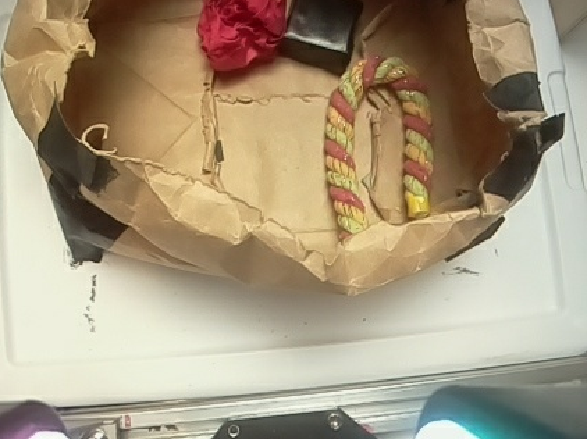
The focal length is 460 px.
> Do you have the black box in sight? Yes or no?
Yes
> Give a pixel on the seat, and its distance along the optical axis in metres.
I can't find the seat in this picture.
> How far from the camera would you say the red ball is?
0.291 m
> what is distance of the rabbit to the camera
No rabbit in view, so I can't say.
